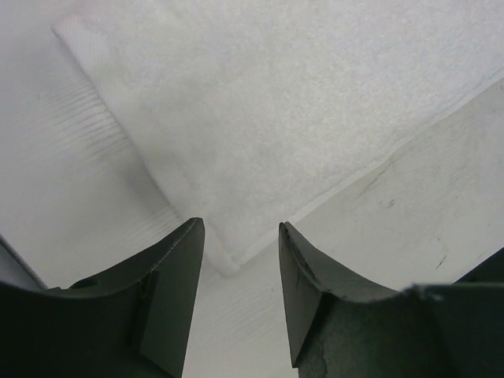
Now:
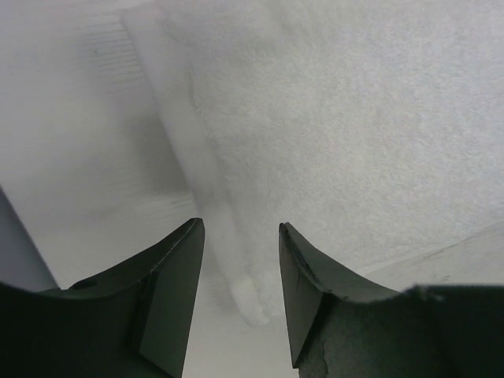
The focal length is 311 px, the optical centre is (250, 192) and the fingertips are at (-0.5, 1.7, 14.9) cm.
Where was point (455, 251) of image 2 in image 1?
[388, 176]
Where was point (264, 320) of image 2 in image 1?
[234, 267]
